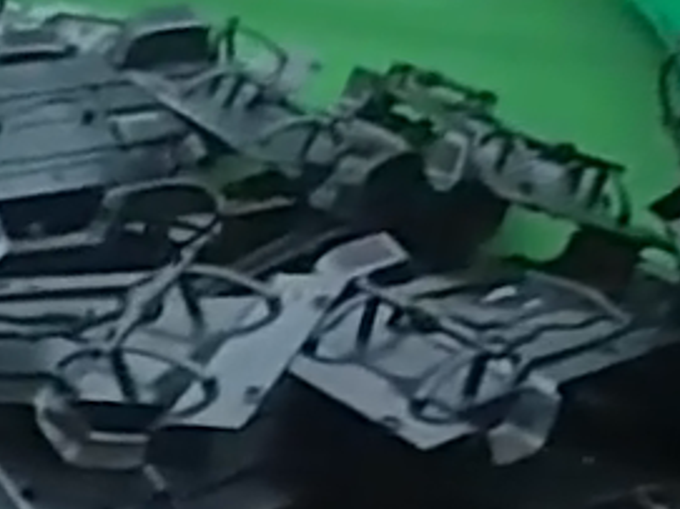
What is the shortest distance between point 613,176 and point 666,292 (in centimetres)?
6.5

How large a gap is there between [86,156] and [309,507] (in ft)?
0.574

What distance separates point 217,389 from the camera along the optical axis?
0.391 metres

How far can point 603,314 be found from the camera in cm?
51.6

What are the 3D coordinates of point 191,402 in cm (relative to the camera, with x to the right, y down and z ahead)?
(-3.9, 3.9, 39.2)

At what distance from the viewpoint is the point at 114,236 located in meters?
0.506

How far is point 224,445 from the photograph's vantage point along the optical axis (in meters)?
0.465

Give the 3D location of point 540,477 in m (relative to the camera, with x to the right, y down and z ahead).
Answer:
(0.062, 0.071, 0.488)

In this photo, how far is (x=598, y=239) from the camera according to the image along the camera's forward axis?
1.856 feet

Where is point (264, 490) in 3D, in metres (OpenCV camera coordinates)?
(-0.023, 0.071, 0.448)

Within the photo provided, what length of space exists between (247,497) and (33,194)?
16.2 cm

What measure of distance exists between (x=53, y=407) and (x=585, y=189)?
0.867 feet

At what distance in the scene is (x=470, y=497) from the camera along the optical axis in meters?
0.484

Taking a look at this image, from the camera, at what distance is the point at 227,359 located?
1.323ft

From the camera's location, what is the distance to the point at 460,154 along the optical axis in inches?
22.89

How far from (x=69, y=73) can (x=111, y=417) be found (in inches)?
9.08

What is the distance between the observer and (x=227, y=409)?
1.246 feet
